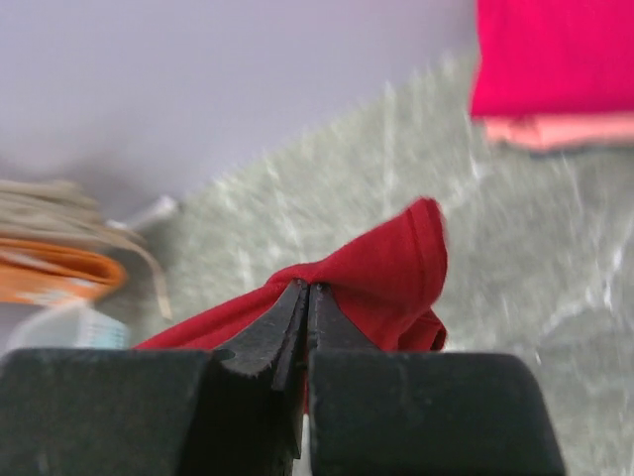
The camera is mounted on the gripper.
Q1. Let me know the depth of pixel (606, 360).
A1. about 373 mm

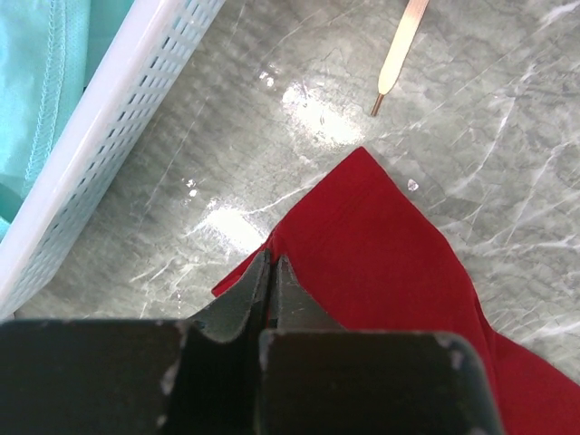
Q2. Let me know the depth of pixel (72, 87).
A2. about 180 mm

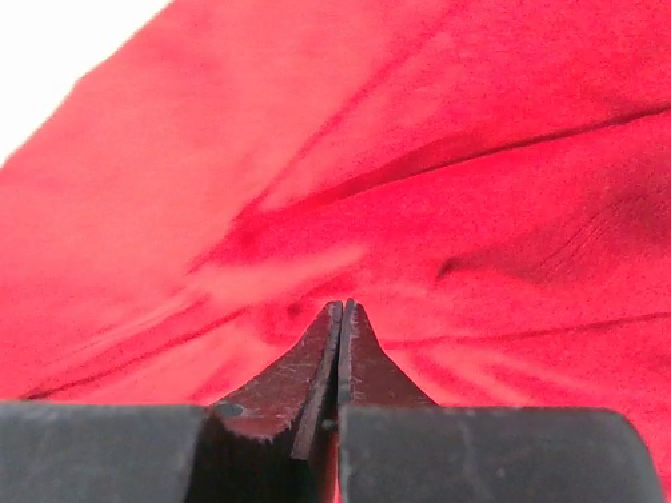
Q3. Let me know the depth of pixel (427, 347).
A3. about 209 mm

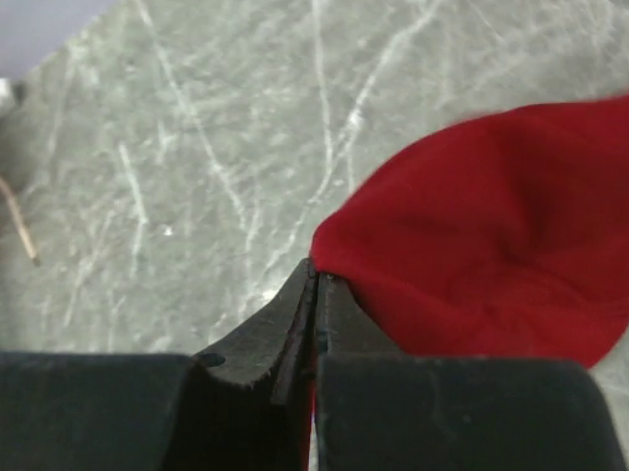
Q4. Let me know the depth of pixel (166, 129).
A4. about 518 mm

